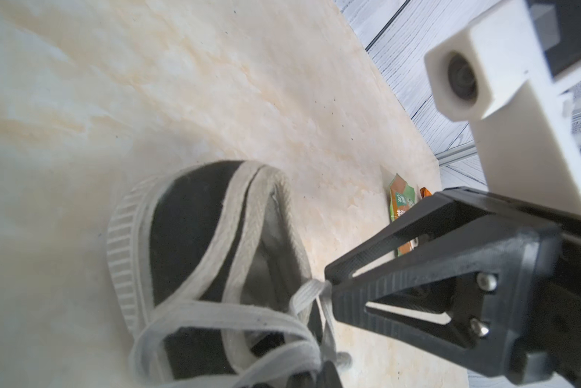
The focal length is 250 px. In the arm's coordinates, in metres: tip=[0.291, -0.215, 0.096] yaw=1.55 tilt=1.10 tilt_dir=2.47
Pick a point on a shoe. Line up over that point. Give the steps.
Shoe: at (218, 291)
Where the gripper would land: (201, 349)
Gap right in the picture: about -0.039 m, ignoring height (the point only appears right of the landing spot because of the viewpoint)
Gap up in the picture: about 0.024 m
Picture right, in the arm's axes = (cos(yaw), sin(yaw)) = (cos(1.55), sin(1.55)) = (0.021, 1.000)
Picture up, in the arm's axes = (-sin(yaw), cos(yaw)) = (-1.000, 0.021)
Move = gap right * picture right + gap up * picture up = -0.039 * (0.021, 1.000) + 0.024 * (-1.000, 0.021) = (-0.025, -0.038) m
Target = tip + move = (0.291, -0.215) + (-0.025, -0.038) = (0.266, -0.253) m
Distance to move = sqrt((-0.025)^2 + (-0.038)^2) = 0.045 m
Already lined up (within 0.02 m)? 0.045 >= 0.02, so no
